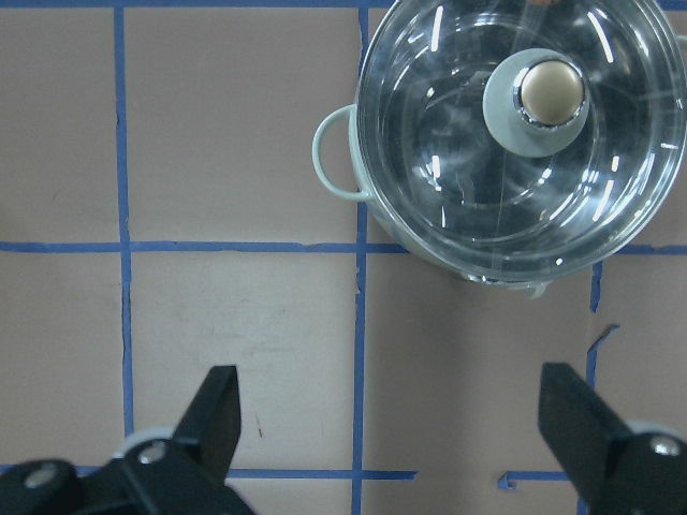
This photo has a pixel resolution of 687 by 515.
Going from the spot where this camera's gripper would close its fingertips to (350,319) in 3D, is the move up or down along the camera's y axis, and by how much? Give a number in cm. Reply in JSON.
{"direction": "down", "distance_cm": 2.6}

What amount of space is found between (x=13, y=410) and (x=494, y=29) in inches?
23.45

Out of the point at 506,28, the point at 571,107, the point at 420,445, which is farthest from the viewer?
the point at 420,445

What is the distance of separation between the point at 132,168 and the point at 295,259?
0.606 feet

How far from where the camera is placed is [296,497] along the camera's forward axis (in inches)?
20.80

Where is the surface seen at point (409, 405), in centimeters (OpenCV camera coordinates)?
(5.9, 15.5, 51.9)

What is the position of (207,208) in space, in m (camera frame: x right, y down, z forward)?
(-0.145, -0.047, 0.502)

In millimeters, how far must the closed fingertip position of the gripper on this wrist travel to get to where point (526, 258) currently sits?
251

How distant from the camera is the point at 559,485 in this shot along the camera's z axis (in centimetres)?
52.6

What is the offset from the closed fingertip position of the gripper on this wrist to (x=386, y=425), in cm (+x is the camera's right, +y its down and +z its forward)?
(2.4, 13.8, 36.2)

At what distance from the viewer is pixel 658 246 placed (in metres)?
0.504

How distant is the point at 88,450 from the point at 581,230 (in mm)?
524

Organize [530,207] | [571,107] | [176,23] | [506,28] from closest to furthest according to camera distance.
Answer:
[571,107] → [506,28] → [530,207] → [176,23]

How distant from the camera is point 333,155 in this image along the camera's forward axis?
49.7 cm

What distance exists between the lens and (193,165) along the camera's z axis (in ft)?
1.635

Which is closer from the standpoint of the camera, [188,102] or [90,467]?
[188,102]

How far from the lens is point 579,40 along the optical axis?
0.395m

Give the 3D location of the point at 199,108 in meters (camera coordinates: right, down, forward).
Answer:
(-0.151, -0.144, 0.494)

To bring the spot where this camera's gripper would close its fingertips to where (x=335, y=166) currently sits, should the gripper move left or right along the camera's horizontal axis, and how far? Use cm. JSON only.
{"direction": "left", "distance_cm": 2.8}

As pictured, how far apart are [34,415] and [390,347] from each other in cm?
37.7

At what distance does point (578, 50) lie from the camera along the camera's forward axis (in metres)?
0.401

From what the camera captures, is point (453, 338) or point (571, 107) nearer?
point (571, 107)

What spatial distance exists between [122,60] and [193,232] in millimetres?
180

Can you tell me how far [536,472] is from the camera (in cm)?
52.5

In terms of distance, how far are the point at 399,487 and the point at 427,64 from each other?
0.418m

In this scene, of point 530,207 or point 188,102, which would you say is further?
point 188,102

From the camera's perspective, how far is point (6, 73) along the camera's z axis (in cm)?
49.0
